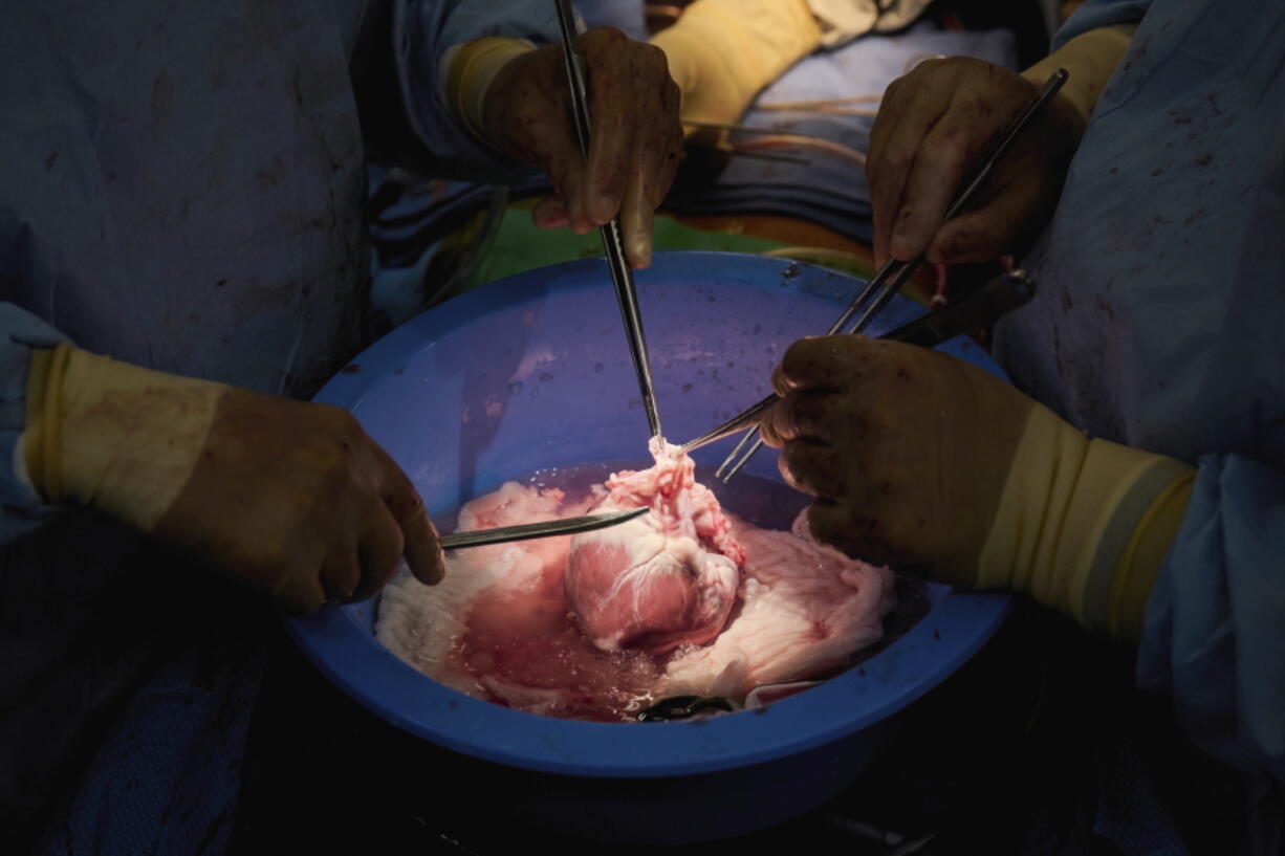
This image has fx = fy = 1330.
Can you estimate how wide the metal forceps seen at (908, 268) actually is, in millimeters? roughly 14 millimeters
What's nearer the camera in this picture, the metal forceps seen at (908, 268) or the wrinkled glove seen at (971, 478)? Pretty sure it's the wrinkled glove.
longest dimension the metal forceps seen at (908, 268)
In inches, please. I'd put the metal forceps seen at (908, 268) at 9.8 inches.
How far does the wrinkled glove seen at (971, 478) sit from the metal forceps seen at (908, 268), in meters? I get 0.129 meters.
